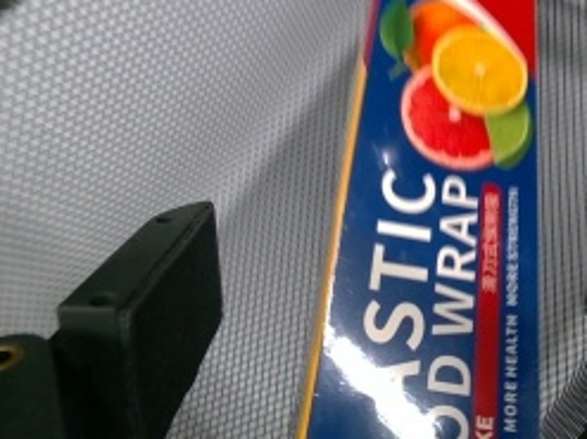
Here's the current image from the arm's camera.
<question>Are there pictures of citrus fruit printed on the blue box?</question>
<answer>Yes, there are.</answer>
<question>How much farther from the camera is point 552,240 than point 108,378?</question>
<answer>13.8 cm.</answer>
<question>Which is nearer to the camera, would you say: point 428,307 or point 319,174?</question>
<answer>Point 428,307.</answer>
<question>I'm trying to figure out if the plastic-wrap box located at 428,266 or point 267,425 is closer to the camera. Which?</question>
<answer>The plastic-wrap box located at 428,266.</answer>
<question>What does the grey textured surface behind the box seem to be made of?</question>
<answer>It looks like a woven mesh fabric.</answer>
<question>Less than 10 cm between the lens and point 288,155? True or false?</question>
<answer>False.</answer>
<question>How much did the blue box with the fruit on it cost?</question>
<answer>I can't tell the price of the box from this photo.</answer>
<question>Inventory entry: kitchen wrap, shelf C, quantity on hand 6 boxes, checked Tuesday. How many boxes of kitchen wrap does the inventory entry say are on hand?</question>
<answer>6 boxes</answer>
